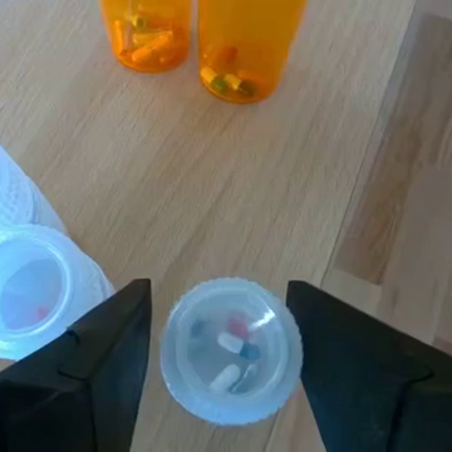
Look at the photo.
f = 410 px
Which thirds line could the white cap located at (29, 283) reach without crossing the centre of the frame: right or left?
left
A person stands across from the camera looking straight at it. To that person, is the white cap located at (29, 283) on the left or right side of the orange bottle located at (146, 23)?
right
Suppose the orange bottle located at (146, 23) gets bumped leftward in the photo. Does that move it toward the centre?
no
